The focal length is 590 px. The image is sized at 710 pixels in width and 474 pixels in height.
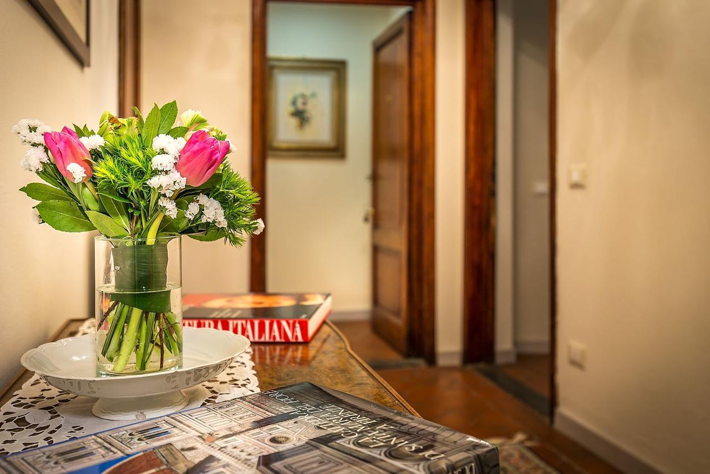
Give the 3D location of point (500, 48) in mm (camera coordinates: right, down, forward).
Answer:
(929, -1210, 3773)

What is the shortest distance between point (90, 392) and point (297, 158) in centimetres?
440

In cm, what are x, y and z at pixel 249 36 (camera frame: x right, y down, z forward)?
(-61, -116, 340)

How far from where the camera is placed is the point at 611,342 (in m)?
2.40

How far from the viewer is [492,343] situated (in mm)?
3812

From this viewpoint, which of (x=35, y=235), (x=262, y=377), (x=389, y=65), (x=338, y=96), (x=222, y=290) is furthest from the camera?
(x=338, y=96)

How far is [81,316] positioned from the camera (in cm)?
163

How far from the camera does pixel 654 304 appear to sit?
2150 millimetres

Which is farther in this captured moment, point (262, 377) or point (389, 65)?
point (389, 65)

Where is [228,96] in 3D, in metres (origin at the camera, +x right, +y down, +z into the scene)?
(-0.72, -0.80, 3.37)

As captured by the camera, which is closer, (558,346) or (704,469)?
(704,469)

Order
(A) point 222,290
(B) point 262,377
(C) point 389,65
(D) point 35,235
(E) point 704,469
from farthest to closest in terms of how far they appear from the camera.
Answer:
(C) point 389,65 > (A) point 222,290 > (E) point 704,469 > (D) point 35,235 > (B) point 262,377

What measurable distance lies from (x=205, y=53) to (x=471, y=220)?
1880 millimetres

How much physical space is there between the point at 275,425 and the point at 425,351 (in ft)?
10.8

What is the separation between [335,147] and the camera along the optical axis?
506 cm

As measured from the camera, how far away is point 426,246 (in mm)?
3727

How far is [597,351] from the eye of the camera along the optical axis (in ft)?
8.16

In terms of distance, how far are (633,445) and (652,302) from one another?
1.88 ft

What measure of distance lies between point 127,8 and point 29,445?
251 centimetres

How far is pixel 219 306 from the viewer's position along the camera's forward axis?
135 centimetres

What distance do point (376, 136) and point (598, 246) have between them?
94.7 inches

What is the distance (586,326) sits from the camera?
101 inches

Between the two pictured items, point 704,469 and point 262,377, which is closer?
point 262,377
